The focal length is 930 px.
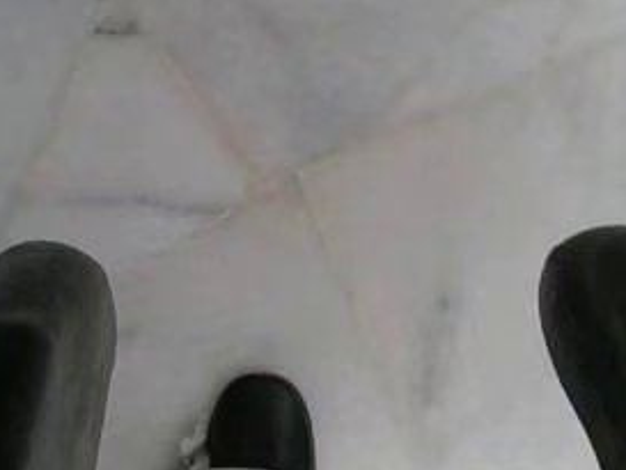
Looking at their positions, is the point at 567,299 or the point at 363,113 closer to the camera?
the point at 567,299

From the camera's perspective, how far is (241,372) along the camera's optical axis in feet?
2.099

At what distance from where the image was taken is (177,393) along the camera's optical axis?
0.635 meters

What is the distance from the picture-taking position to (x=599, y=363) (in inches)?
3.68

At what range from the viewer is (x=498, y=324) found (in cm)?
65.8

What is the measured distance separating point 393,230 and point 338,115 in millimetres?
89

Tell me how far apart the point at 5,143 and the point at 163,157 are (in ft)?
0.375

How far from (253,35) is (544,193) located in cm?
23.2

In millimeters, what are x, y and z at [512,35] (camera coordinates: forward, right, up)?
(674, 138, 140)

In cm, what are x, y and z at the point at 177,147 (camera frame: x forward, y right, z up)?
(64.7, -9.7, 6.1)

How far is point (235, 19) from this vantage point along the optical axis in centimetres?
65.7

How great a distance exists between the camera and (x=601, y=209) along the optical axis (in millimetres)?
672

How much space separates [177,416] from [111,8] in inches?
11.59

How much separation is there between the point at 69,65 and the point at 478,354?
1.154 ft

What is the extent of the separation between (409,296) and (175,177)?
183 mm

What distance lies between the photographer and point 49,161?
64.0 cm

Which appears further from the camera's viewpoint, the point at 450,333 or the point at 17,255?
the point at 450,333

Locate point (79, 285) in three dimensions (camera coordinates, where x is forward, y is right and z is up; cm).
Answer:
(9.3, -2.4, -0.5)

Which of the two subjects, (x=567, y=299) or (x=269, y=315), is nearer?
(x=567, y=299)

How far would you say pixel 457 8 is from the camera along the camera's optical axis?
2.203 ft

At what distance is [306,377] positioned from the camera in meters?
0.644
